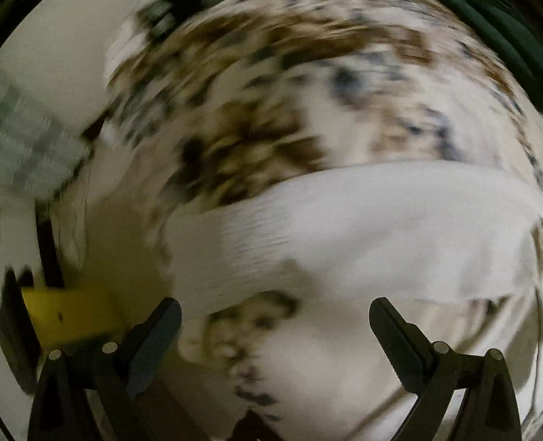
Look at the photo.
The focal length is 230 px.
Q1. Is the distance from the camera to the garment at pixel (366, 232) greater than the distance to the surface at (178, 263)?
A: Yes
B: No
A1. B

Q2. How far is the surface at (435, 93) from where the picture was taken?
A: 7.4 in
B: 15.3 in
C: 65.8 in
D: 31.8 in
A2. A

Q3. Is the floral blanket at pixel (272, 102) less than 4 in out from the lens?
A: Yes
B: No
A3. B

